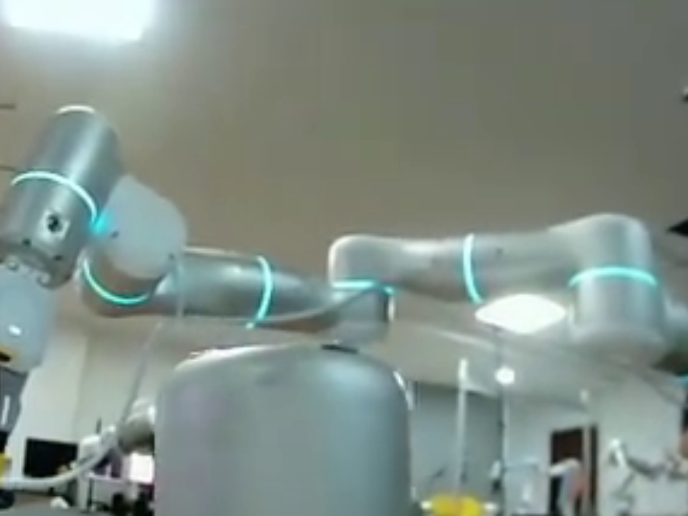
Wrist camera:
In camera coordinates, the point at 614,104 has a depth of 2.2 m.
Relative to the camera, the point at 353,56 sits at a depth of 2.1 m.
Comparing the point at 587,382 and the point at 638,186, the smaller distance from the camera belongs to the point at 638,186.
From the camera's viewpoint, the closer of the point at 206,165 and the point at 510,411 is the point at 206,165.
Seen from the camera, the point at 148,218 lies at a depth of 0.5 m.
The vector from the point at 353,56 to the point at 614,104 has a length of 1.2 m.
